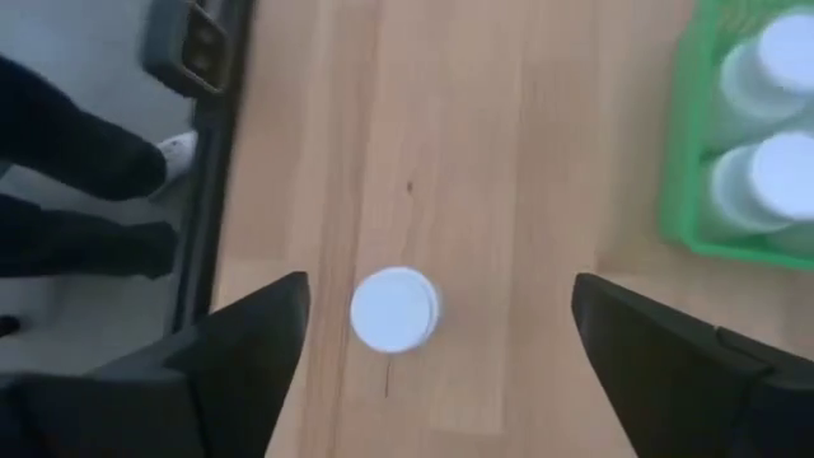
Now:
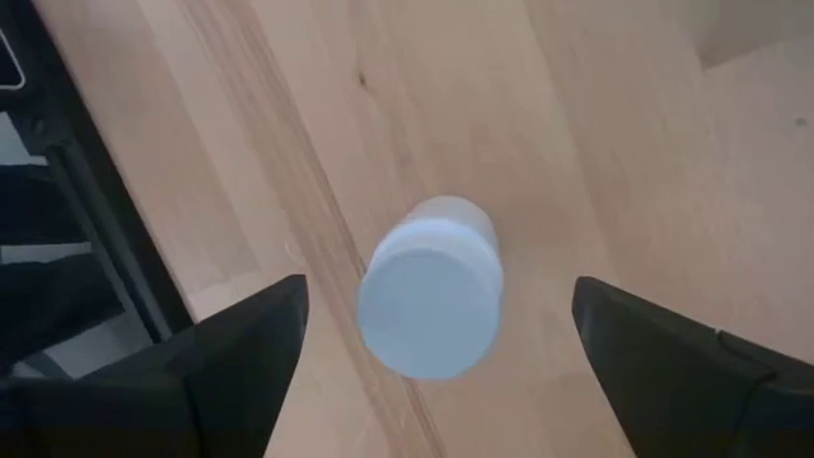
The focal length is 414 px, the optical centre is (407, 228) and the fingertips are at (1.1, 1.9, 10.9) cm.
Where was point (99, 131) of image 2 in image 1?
[237, 134]
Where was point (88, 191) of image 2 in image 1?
[208, 163]
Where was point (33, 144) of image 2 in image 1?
[198, 123]
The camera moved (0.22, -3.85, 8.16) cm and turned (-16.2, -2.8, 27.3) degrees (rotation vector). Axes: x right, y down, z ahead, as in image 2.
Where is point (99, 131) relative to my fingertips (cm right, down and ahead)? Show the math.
In image 1: (237, 134)
Lens distortion: small
With the camera's turn undone = (237, 134) rotated by (16.2, 2.8, -27.3) degrees = (194, 101)
Disparity in x = 194 - 99 = 95 px
Pixels from centre = 194 - 407 = -213 px
Depth = (focal length · move right - pixels from centre · move ahead) / disparity = (414 · 0.22 - (-213) · 8.16) / 95 = (91.08 - (-1738.08)) / 95 = 1829.16 / 95 = 19.3 cm
Right of the camera ≈ -14.6 cm
Down from the camera ≈ -4.6 cm
From the fingertips = (right, down, depth) - fingertips = (-14.6, -4.6, 19.3) - (1.1, 1.9, 10.9) = (-15.7, -6.5, 8.4) cm
Is that point where the fingertips would close? no
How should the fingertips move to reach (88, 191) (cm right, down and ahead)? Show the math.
In image 1: (208, 163)
Lens distortion: small
With the camera's turn undone = (208, 163) rotated by (16.2, 2.8, -27.3) degrees = (187, 143)
Disparity in x = 187 - 88 = 99 px
Pixels from centre = 187 - 407 = -220 px
Depth = (focal length · move right - pixels from centre · move ahead) / disparity = (414 · 0.22 - (-220) · 8.16) / 99 = (91.08 - (-1795.2)) / 99 = 1886.28 / 99 = 19.1 cm
Right of the camera ≈ -15.0 cm
Down from the camera ≈ -1.7 cm
From the fingertips = (right, down, depth) - fingertips = (-15.0, -1.7, 19.1) - (1.1, 1.9, 10.9) = (-16.1, -3.6, 8.2) cm
Is that point where the fingertips would close? no
